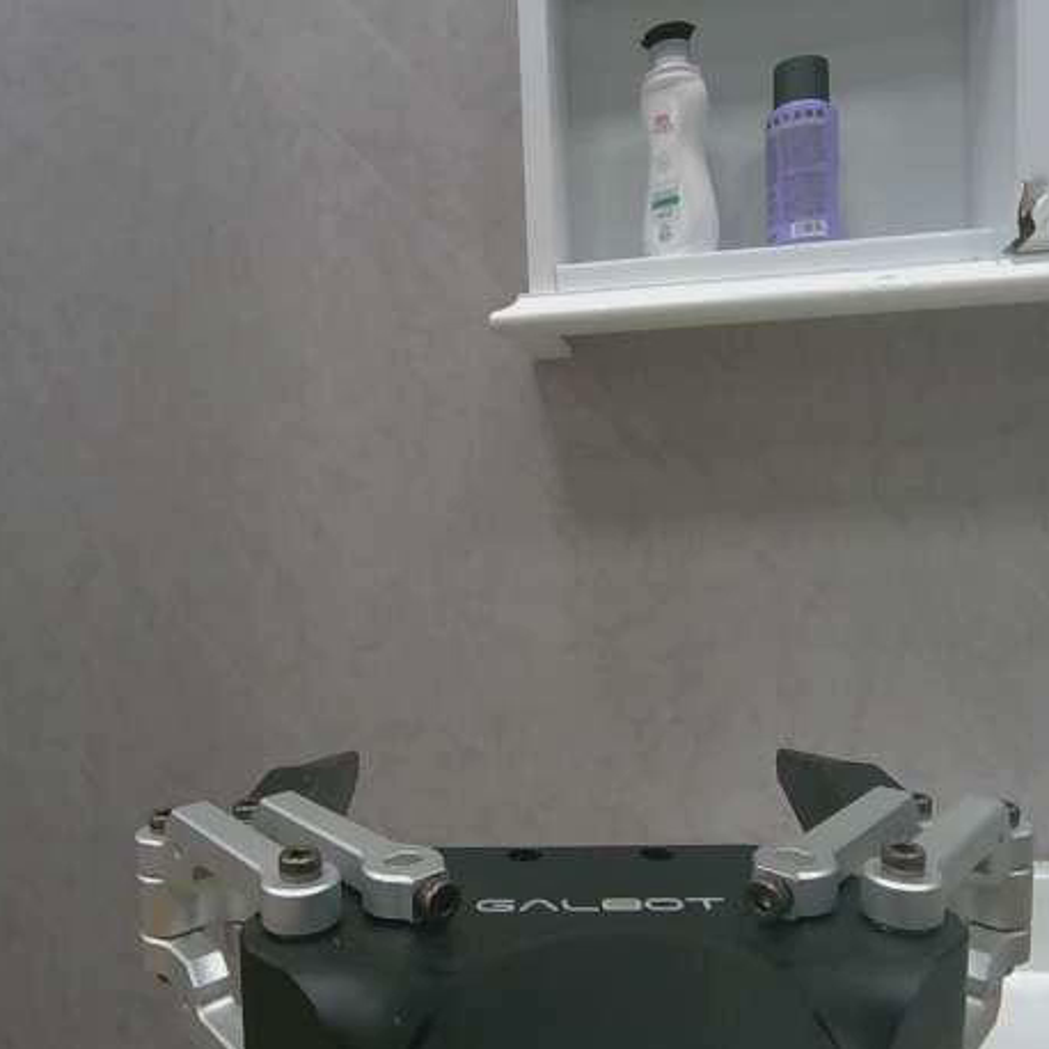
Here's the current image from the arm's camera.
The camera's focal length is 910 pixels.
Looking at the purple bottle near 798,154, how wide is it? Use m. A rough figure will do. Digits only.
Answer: 0.04
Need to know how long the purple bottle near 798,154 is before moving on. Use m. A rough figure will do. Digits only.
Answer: 0.12
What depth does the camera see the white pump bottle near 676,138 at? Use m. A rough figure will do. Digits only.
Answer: 0.56
